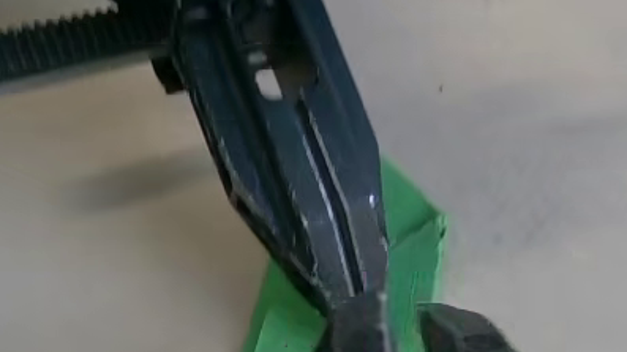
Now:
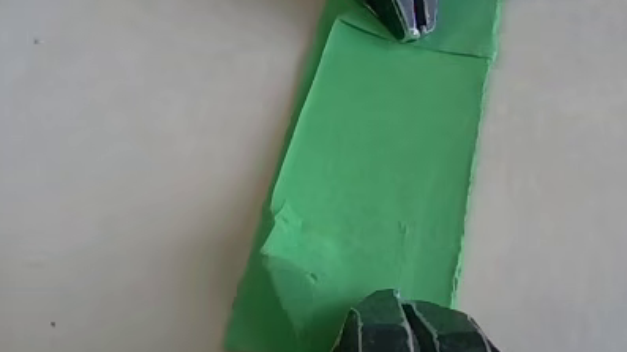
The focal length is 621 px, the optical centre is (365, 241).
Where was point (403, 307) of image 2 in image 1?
on the gripper
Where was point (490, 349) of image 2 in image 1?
on the gripper
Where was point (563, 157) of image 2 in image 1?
out of view
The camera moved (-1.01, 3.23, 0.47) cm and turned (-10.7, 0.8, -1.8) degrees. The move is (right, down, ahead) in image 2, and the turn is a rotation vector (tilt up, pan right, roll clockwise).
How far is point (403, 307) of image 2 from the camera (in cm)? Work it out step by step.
Same point in image 1: it moves with the camera, so can't triangulate
Estimated depth ≈ 9.3 cm
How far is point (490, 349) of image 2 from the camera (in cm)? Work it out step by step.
Same point in image 1: it moves with the camera, so can't triangulate
Estimated depth ≈ 7.6 cm
